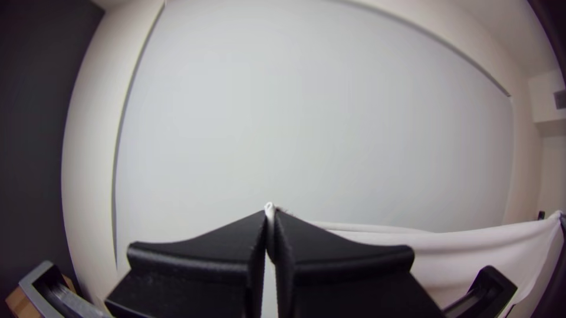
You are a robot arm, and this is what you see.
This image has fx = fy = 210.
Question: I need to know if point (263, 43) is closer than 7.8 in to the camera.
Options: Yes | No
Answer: No

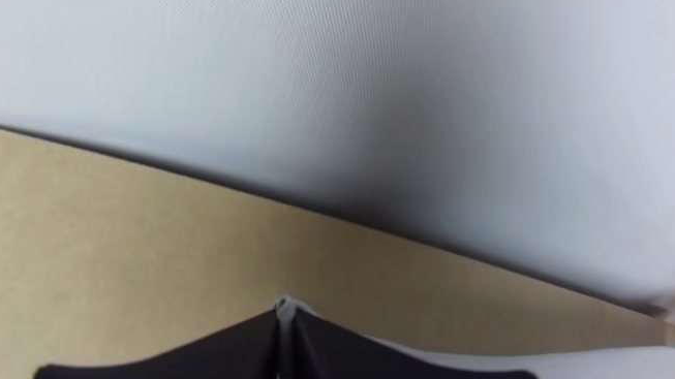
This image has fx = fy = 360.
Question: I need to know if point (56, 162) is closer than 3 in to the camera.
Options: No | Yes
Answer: No

